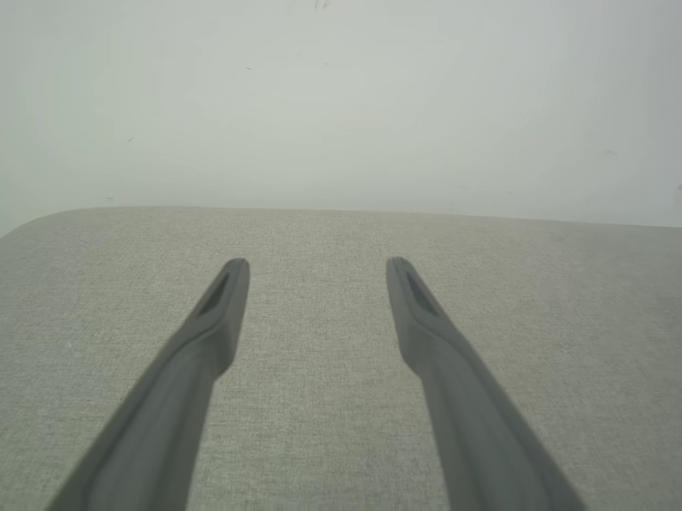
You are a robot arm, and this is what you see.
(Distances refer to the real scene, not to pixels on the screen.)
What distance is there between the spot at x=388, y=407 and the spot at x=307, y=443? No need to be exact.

Approximately 6 centimetres.

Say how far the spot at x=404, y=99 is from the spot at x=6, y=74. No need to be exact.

~65 centimetres

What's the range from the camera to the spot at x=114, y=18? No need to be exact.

The camera is 48 centimetres from the spot at x=114, y=18.

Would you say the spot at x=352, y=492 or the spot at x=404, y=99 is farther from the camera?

The spot at x=404, y=99.

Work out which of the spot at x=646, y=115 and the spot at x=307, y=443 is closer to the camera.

The closer one is the spot at x=307, y=443.

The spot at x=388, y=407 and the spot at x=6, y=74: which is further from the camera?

The spot at x=6, y=74 sits farther back.

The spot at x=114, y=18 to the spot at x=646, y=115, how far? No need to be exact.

Roughly 90 centimetres.

